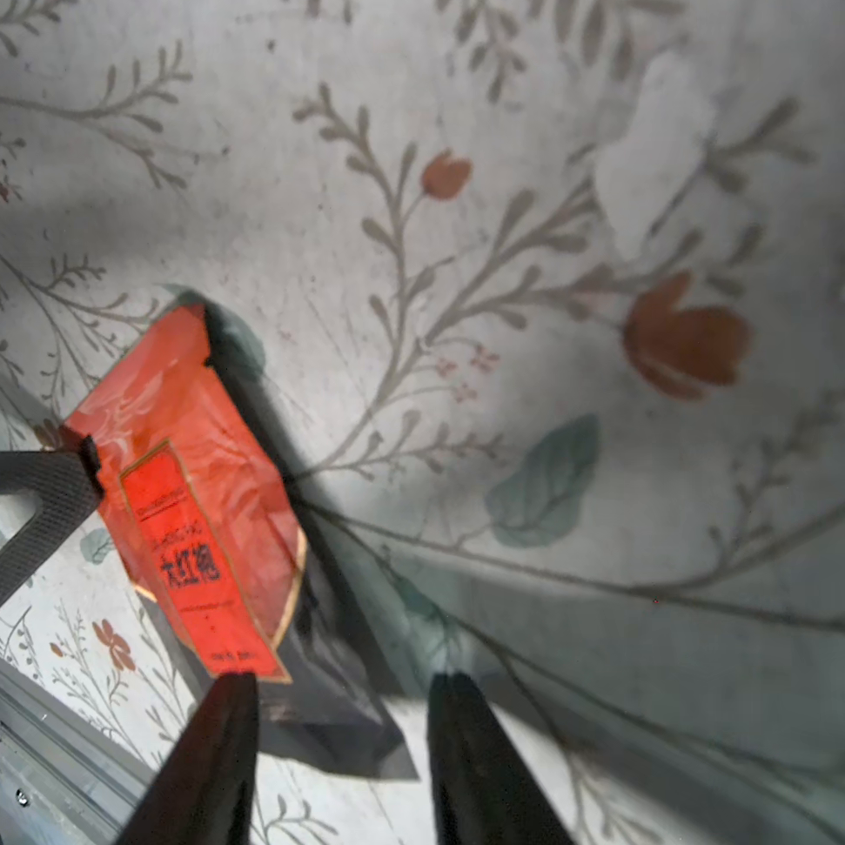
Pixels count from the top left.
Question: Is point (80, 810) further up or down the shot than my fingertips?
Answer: In the shot, point (80, 810) appears further down.

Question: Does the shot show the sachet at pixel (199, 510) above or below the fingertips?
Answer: The sachet at pixel (199, 510) appears above the fingertips in the shot.

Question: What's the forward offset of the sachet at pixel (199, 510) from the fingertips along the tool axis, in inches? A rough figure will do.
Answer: Around 1 inch forward.

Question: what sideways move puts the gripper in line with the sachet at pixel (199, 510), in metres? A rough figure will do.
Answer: That's 0.03 metres to the left.

